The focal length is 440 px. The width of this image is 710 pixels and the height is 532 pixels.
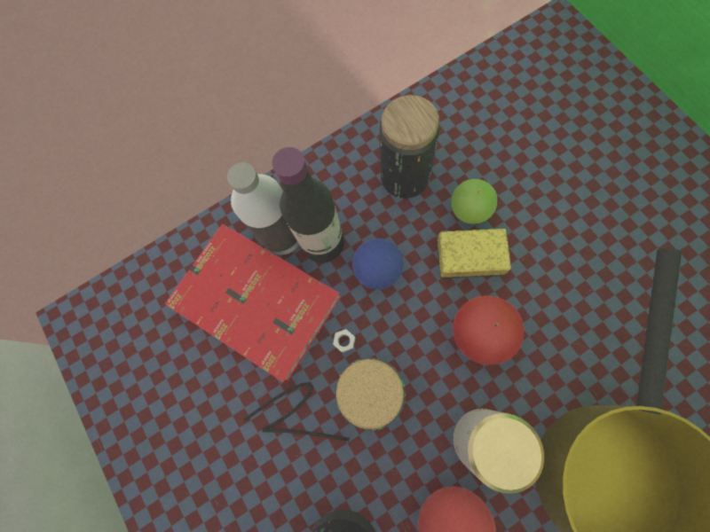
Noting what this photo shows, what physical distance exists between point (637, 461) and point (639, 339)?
146mm

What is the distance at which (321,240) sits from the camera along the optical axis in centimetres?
52.9

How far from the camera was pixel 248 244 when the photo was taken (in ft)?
1.98

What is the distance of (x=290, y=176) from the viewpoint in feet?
1.30

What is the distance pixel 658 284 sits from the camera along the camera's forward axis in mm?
463

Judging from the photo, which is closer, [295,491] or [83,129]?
[295,491]

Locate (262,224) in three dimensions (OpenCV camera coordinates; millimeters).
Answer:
(-108, -48, 509)

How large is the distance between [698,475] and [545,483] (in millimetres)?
163

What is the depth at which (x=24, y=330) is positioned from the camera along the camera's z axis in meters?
1.52

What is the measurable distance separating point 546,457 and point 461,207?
31.4 cm

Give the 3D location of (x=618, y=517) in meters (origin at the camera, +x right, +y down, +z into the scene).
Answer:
(0.302, 0.289, 0.503)

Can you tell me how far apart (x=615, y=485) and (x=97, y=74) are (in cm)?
214.7

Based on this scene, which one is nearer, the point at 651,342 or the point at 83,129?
the point at 651,342

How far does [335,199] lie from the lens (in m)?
0.64

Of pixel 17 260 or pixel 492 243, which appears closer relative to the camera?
pixel 492 243

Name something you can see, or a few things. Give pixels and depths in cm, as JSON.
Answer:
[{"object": "ball", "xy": [378, 263], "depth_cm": 54.0}, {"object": "bottle", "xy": [308, 207], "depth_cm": 45.7}, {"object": "jar", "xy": [370, 394], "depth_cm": 45.6}]

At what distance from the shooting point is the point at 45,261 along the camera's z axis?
1.59 meters

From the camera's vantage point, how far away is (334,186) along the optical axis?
2.114ft
